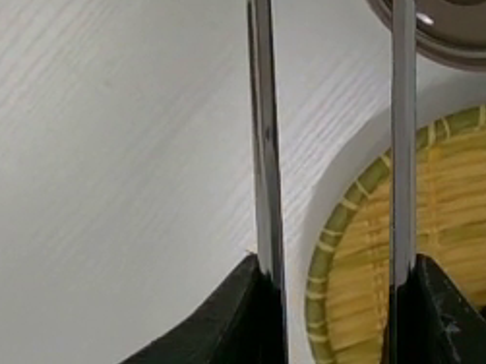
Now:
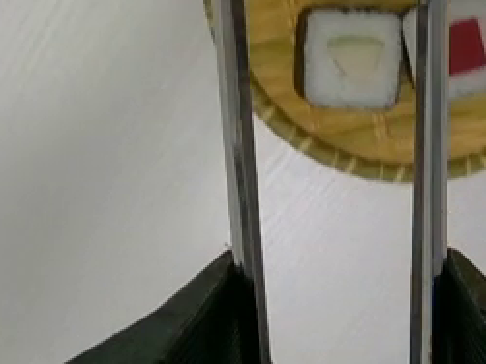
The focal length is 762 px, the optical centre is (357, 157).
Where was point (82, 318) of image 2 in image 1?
out of view
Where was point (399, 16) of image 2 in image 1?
hidden
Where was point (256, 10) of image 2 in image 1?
[345, 320]
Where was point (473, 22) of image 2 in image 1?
out of view
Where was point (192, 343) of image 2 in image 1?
on the gripper
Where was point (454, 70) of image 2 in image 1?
out of view
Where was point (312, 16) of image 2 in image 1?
hidden
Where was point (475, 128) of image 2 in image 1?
out of view
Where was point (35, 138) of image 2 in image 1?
out of view
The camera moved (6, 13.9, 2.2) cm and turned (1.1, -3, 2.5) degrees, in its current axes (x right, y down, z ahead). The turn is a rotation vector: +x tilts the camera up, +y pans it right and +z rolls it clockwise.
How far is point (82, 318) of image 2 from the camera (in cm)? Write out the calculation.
Match in image 1: out of view, so can't triangulate
Estimated depth ~ 36.5 cm
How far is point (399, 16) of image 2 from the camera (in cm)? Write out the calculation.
Match in image 1: hidden, so can't triangulate
Estimated depth ~ 31.3 cm
